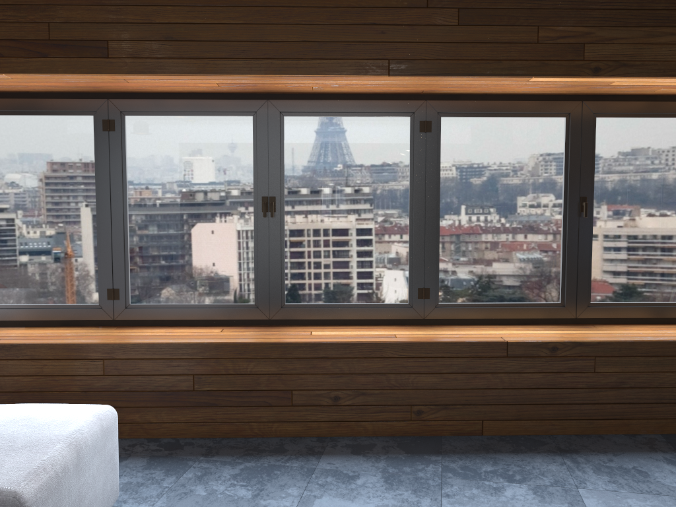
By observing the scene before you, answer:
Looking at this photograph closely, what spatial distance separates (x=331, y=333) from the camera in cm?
342

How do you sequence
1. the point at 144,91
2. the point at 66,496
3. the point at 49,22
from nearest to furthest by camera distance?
the point at 66,496 < the point at 49,22 < the point at 144,91

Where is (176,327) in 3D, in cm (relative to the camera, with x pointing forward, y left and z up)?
(358, 99, -46)

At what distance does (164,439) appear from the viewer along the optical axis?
320cm

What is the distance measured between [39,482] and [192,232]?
199 centimetres

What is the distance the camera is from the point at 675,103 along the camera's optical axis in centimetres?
360

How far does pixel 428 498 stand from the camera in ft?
8.32

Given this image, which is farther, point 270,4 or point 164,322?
point 164,322

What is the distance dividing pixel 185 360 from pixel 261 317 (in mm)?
600

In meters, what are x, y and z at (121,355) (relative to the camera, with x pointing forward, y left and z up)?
(3.17, 1.18, -0.56)

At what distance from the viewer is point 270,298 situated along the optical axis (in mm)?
3623

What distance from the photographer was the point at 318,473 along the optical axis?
9.12 ft

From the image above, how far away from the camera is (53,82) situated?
324 cm

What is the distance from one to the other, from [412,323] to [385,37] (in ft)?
5.55

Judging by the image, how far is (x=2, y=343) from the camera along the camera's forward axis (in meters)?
3.16

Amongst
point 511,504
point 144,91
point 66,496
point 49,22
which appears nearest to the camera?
point 66,496

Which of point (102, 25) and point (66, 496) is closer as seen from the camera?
point (66, 496)

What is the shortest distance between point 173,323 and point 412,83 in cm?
202

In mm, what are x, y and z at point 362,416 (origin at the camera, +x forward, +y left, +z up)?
(3227, -136, -904)

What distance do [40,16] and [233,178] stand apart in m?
1.31

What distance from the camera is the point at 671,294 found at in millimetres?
3699

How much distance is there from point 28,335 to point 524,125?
320 centimetres

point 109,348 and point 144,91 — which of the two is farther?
point 144,91
